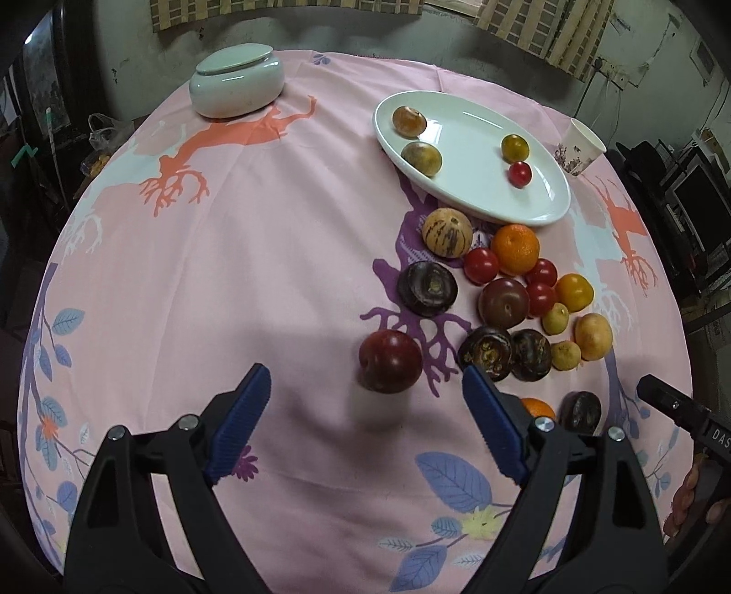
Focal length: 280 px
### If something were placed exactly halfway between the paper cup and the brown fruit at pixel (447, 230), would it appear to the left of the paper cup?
yes

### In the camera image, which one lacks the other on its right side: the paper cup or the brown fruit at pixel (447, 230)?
the paper cup

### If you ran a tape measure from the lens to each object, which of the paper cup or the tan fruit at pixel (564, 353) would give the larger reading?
the paper cup

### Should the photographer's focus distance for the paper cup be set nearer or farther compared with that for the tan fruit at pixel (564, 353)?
farther

